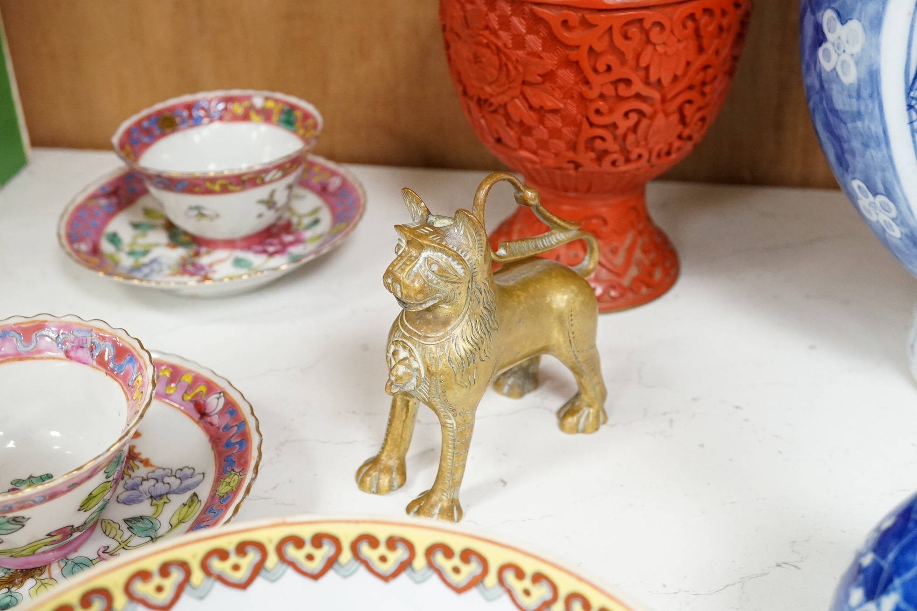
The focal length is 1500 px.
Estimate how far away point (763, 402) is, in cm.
55.9
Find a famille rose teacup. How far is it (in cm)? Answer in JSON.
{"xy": [220, 158], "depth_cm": 66.6}
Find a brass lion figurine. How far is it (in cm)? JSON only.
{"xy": [481, 334], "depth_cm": 49.9}
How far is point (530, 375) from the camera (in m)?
0.57
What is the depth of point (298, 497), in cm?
51.9
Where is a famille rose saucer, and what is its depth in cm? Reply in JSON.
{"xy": [193, 262], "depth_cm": 63.5}
